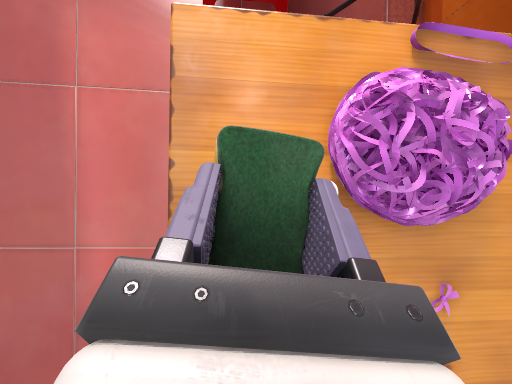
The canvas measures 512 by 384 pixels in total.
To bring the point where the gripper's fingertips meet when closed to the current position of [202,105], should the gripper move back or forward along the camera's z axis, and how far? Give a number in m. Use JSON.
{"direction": "forward", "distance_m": 0.154}

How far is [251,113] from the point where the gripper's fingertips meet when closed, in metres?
0.19

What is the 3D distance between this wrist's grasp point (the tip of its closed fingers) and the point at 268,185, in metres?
0.01

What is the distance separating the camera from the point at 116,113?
83.4cm

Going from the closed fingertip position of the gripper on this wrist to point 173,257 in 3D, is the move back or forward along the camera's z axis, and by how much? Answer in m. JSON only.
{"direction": "back", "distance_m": 0.061}

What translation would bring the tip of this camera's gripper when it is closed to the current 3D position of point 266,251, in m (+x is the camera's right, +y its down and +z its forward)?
(0.002, 0.030, -0.010)

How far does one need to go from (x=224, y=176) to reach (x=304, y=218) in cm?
4.9

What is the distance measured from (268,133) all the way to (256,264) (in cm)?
7.2

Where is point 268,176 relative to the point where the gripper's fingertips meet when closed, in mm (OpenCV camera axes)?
(3, -11, -10)

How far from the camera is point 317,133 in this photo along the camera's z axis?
299 mm

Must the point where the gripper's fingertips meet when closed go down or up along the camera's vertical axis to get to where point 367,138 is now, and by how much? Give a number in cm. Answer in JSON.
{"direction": "up", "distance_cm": 6.6}

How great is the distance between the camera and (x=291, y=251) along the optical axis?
121mm

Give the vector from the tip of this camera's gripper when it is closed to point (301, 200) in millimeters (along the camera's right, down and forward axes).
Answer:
(21, 2, -11)

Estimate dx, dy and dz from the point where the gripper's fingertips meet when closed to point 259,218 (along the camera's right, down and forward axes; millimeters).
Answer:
(-2, 12, -11)

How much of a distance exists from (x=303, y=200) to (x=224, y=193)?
0.04 metres

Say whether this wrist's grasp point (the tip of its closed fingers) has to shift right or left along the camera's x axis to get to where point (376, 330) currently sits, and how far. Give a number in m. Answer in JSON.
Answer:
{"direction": "right", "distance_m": 0.028}

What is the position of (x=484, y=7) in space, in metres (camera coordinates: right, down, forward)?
(0.725, -0.585, 0.702)

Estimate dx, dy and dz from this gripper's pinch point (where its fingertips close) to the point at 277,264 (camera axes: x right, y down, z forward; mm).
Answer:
(8, 38, -10)

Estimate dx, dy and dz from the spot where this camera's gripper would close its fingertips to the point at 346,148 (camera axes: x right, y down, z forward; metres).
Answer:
(0.112, -0.058, 0.153)

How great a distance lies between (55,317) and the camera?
32.70 inches
